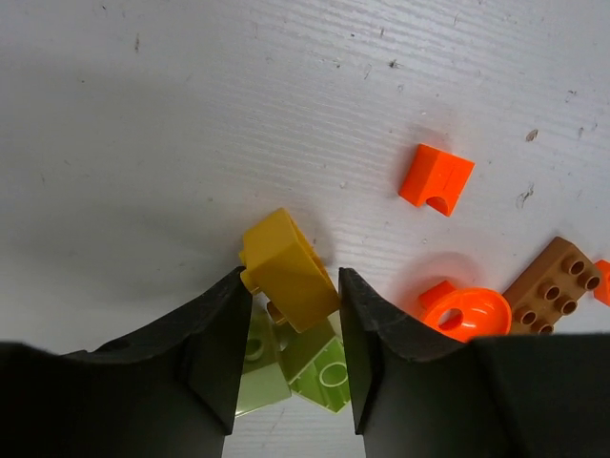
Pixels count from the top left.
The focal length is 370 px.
If I'm looking through this camera, how far away is the yellow plastic brick seen at [285, 258], in millimetres? Digits only.
=> 120
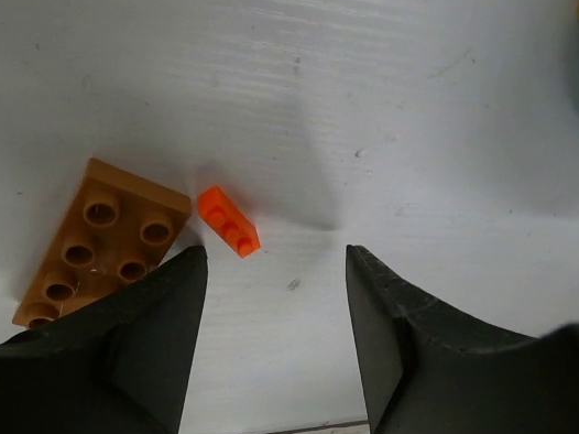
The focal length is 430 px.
If I'm looking through this camera, how far away is the small orange brick seen at [229, 220], in millimetres? Digits only.
=> 134
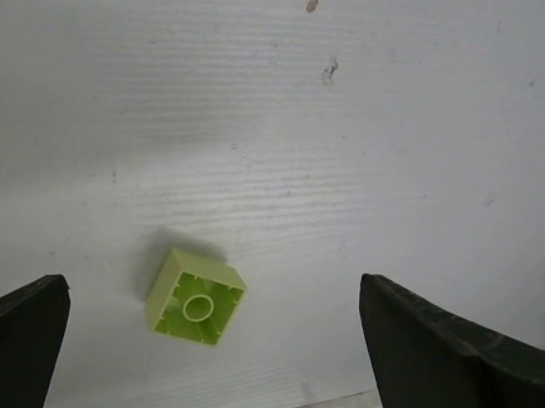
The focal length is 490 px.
If I'm looking through this camera, how far away is pixel [349, 354], in millimetres? Digits only.
=> 272
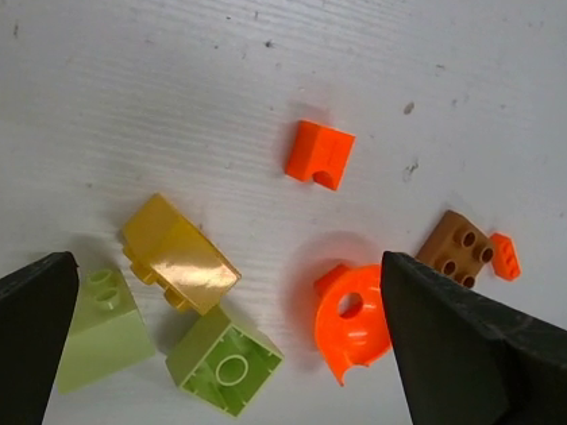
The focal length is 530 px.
If I'm looking through this camera, how far away is the yellow brick seen at [181, 271], in millimetres? Digits only.
=> 168
